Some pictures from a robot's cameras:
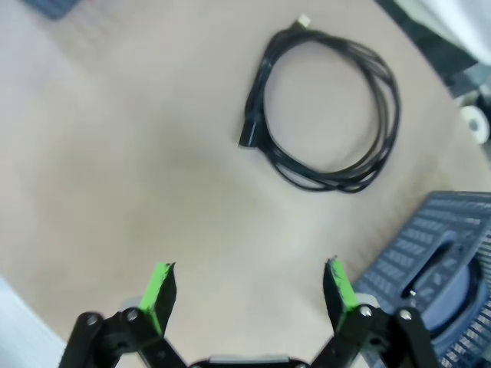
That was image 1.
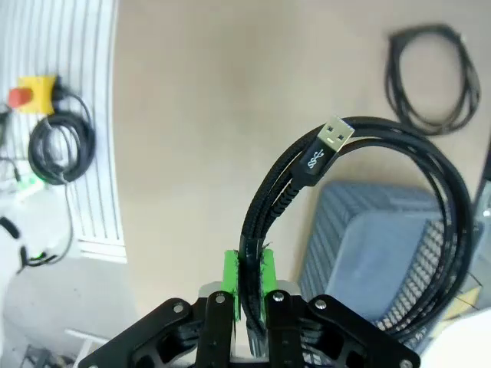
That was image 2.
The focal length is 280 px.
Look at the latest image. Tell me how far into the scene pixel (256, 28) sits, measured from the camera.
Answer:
0.290m
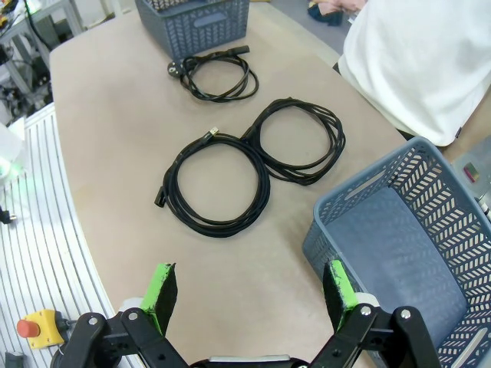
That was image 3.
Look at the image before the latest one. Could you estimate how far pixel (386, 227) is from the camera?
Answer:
0.389m
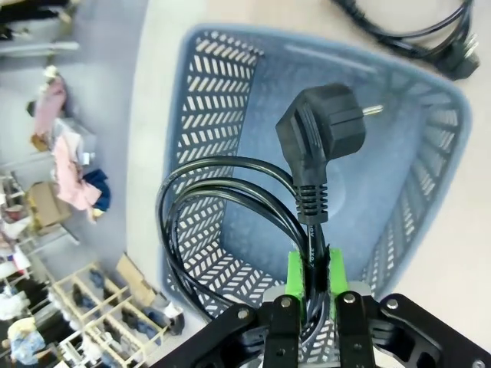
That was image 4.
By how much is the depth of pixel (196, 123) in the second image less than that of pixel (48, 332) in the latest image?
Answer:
3.050m
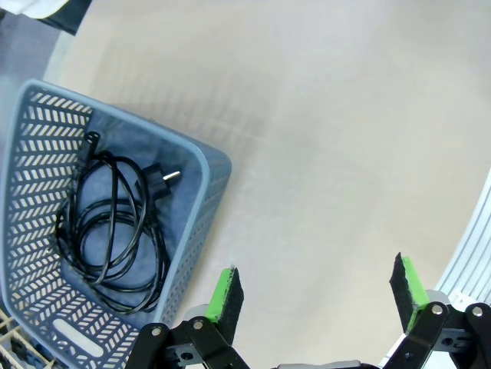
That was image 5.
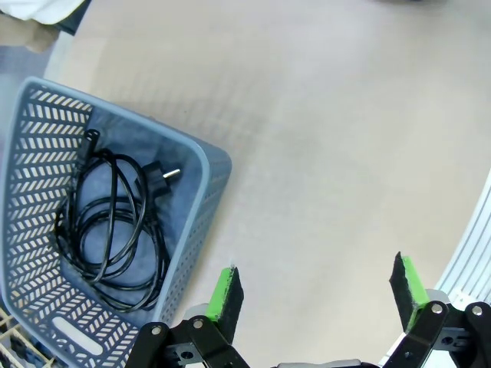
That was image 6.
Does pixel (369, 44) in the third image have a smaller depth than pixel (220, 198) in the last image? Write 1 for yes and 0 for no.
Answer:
0
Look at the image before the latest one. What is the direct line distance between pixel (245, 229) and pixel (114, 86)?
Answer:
0.245m
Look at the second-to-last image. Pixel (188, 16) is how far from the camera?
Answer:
0.289m
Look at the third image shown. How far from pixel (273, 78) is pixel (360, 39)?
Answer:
0.203m
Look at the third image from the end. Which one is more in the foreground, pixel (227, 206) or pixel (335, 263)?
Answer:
Pixel (335, 263)
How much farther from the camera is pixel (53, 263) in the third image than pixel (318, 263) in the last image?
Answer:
0.202m
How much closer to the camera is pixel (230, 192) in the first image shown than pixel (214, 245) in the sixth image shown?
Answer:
0.042m
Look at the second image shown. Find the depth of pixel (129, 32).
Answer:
0.287m
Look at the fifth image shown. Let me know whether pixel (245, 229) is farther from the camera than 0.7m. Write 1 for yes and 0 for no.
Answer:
0
